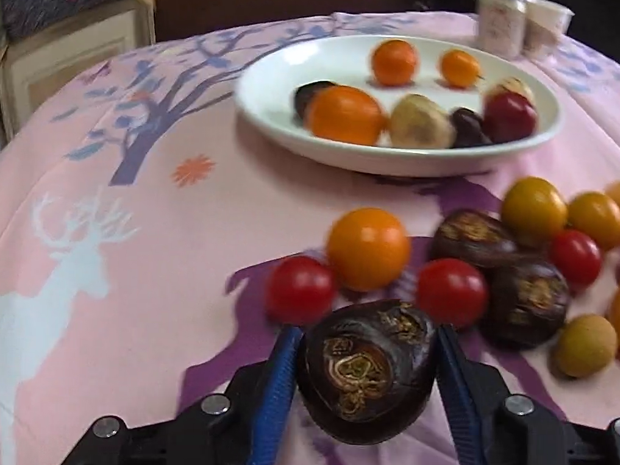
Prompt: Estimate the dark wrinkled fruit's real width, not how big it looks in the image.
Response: About 4.1 cm

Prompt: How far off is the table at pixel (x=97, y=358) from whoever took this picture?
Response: About 13.6 cm

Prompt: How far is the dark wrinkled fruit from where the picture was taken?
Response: About 10.2 cm

